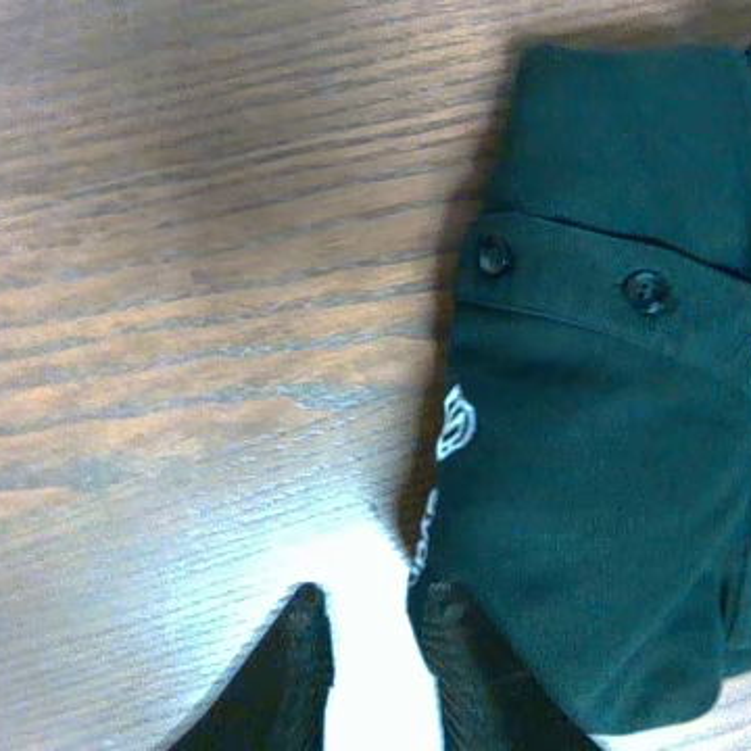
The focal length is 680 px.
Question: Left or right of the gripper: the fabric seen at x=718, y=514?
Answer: That's right.

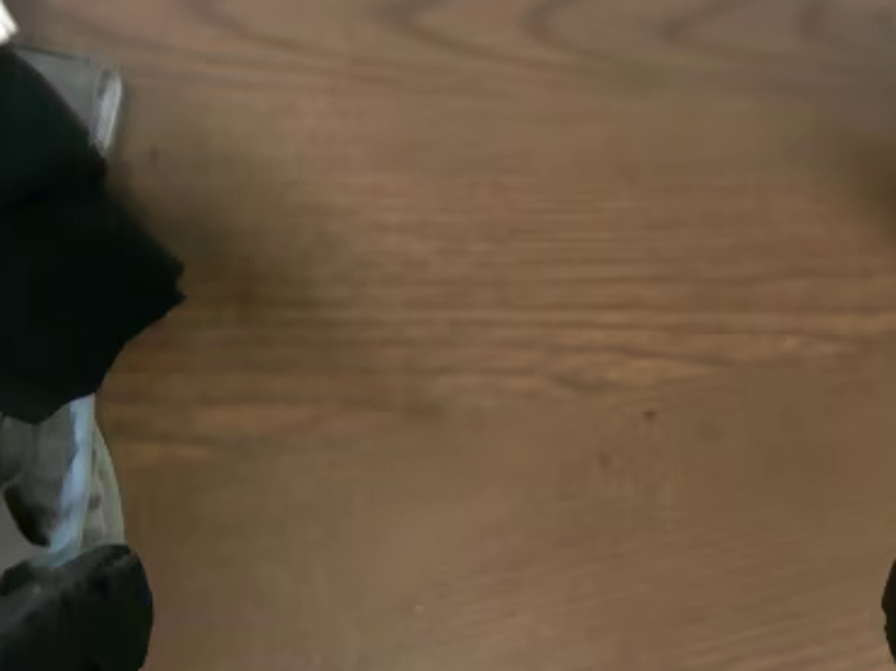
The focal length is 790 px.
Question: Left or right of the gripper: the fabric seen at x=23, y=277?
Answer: That's left.

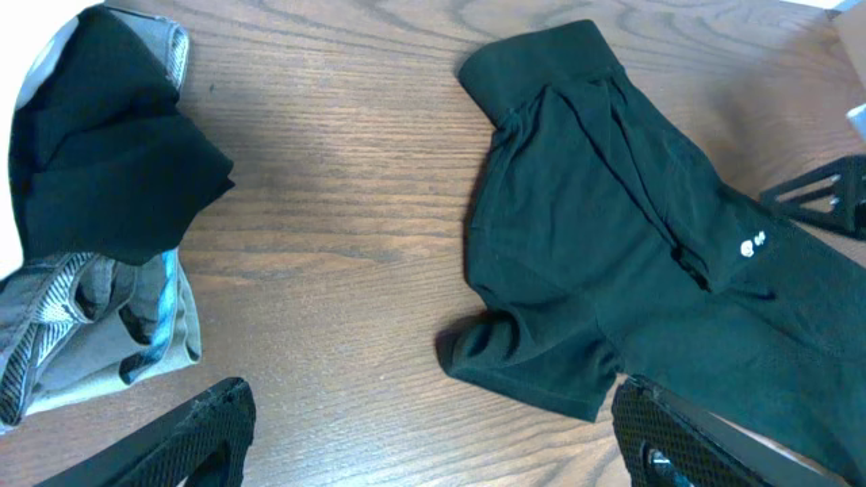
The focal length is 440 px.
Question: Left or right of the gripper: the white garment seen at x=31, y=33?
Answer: That's left.

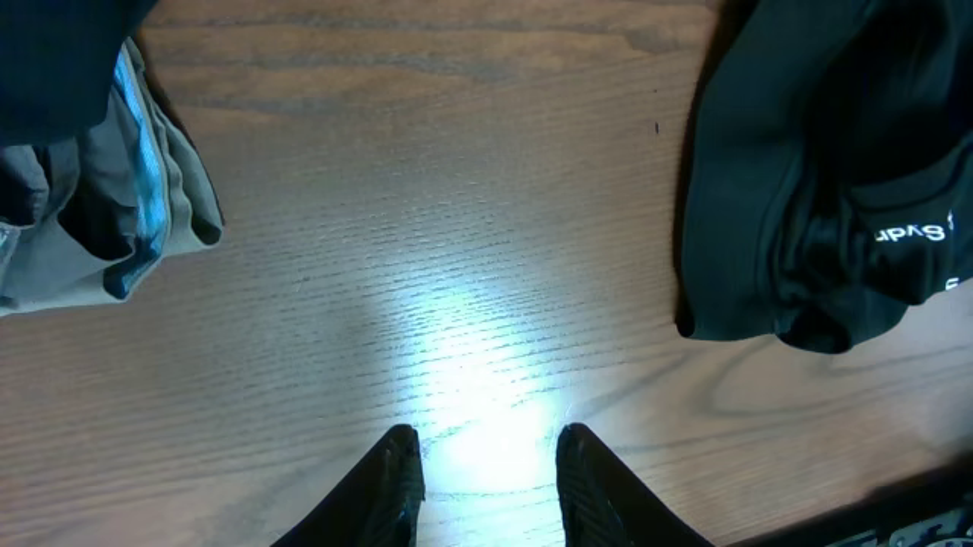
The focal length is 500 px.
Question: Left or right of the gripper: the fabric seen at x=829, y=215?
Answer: That's right.

